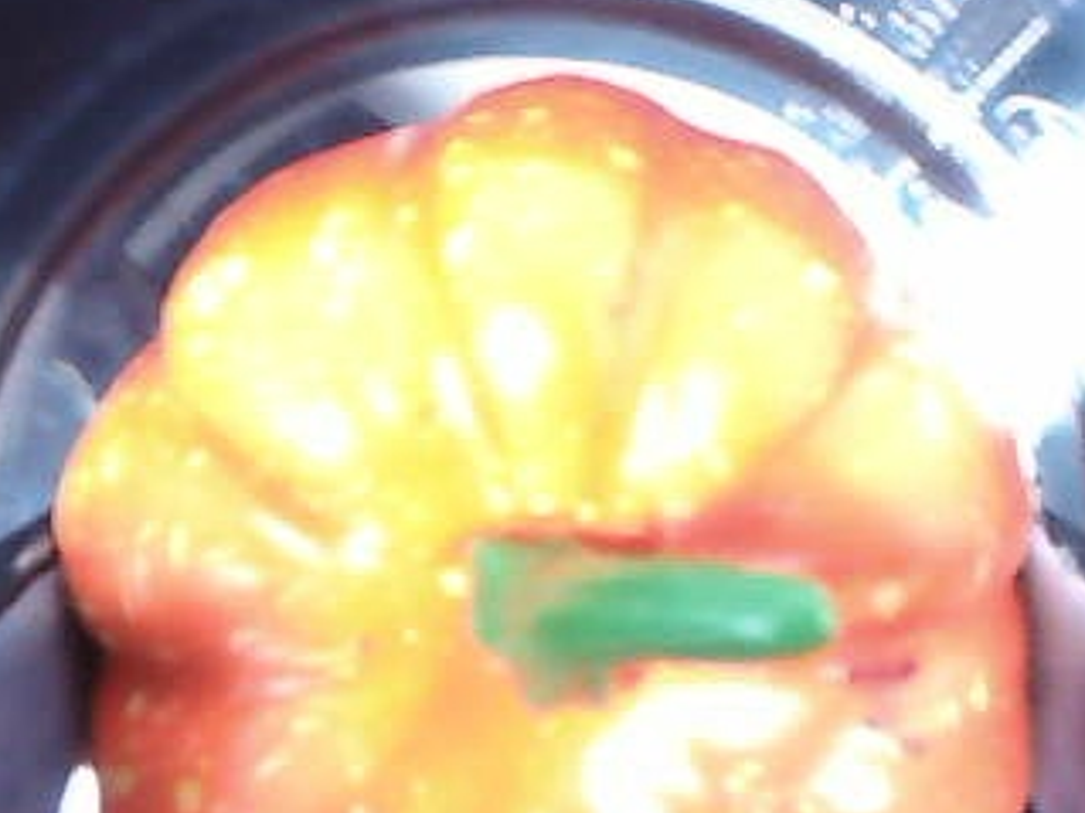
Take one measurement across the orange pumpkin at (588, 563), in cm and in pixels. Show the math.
Actual span ≈ 7.3 cm
Edge pixels: (66, 568), (1018, 559)
Apparent span = √((1018 - 66)² + (568 - 559)²) = 952 px
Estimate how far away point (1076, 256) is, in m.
0.180
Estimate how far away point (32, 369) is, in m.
0.187
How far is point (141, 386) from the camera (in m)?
0.124
